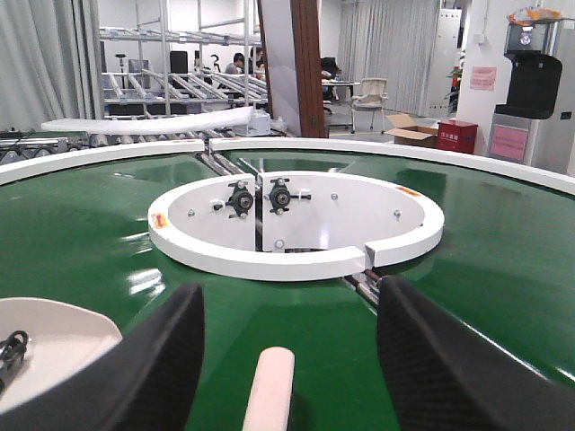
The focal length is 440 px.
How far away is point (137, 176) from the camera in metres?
1.333

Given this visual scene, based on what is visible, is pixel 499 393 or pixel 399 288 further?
pixel 399 288

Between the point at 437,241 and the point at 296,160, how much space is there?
83.0cm

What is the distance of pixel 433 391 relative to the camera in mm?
81

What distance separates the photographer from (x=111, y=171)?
54.28 inches

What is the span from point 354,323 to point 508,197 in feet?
2.673

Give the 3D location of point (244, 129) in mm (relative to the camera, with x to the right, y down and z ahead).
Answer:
(-220, -352, 2209)

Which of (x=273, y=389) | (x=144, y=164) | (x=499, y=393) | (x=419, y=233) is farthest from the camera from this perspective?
(x=144, y=164)

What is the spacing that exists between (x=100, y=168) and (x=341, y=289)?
1.009 m

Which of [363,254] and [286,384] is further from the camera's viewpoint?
[363,254]

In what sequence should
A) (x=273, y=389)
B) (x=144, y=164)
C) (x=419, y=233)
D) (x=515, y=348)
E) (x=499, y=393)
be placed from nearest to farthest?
(x=499, y=393) < (x=273, y=389) < (x=515, y=348) < (x=419, y=233) < (x=144, y=164)

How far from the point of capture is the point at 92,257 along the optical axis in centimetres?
79.8

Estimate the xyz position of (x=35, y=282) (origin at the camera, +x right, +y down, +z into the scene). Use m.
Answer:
(-0.405, 0.132, 0.711)

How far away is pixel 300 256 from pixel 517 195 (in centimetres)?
81.7

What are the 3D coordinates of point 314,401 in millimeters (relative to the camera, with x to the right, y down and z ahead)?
(27, 217, 479)

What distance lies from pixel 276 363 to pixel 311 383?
78 millimetres

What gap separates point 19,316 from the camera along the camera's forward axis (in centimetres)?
55.9

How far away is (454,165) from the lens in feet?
5.189

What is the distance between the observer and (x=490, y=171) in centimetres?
149.8

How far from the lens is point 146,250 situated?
830mm

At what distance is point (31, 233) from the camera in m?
0.891

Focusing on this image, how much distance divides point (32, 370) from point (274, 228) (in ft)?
2.668

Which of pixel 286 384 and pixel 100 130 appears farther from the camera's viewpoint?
pixel 100 130
